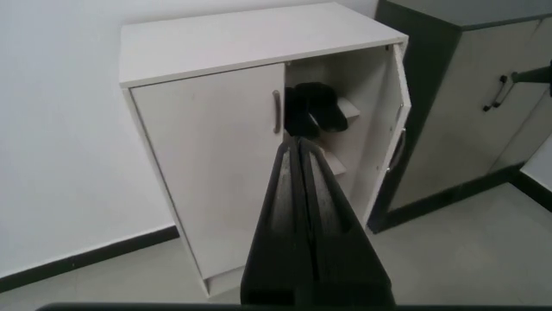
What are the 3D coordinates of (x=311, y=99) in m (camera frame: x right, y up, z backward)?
(0.092, 0.147, -0.714)

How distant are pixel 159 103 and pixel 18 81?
41.3 cm

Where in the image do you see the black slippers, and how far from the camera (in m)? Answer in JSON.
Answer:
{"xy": [315, 109], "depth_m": 0.705}

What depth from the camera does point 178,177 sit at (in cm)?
53.5

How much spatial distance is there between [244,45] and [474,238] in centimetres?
120.9

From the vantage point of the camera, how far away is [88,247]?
38.27 inches

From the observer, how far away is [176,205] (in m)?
0.578

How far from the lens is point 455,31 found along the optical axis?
0.606 metres

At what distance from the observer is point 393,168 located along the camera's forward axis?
2.943 ft

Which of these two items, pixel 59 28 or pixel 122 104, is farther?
pixel 122 104

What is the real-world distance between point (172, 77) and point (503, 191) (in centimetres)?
152.7

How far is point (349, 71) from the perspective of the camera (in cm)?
73.5

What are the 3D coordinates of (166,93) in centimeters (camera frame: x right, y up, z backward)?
(-16.3, 9.7, -42.4)

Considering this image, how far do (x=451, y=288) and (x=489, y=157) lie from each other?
1.641 feet

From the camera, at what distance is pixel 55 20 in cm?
55.6

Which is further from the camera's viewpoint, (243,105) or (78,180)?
(78,180)

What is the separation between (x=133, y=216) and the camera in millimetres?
952

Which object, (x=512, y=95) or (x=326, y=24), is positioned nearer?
(x=326, y=24)
